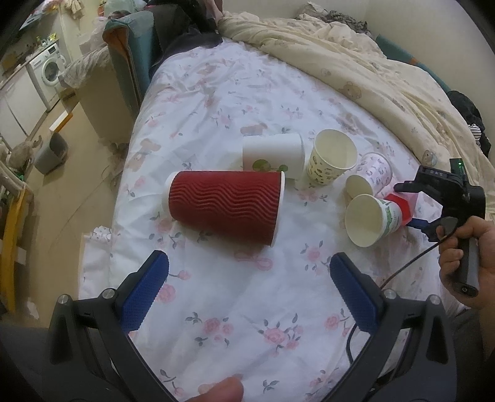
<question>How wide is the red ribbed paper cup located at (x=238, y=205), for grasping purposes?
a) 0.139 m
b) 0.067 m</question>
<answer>b) 0.067 m</answer>
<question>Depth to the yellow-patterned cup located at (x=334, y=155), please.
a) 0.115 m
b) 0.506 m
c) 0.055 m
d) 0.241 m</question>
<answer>d) 0.241 m</answer>
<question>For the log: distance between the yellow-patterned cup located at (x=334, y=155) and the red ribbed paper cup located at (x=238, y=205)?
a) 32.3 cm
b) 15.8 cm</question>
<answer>b) 15.8 cm</answer>
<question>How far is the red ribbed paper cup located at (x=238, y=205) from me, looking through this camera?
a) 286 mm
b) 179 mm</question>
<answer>b) 179 mm</answer>
